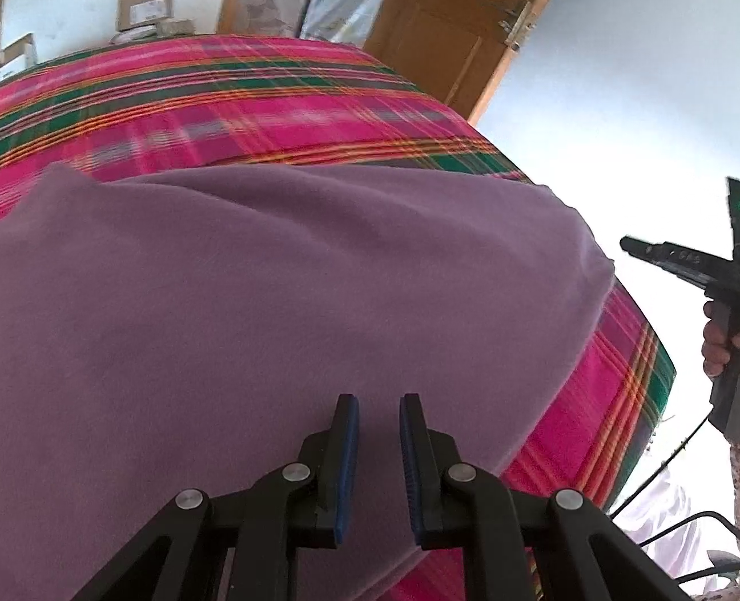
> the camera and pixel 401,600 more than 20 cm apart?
no
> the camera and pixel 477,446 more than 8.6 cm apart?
yes
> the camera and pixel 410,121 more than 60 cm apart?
no
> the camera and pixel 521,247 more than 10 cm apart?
yes
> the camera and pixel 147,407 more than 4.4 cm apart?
yes
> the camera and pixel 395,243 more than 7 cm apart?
yes
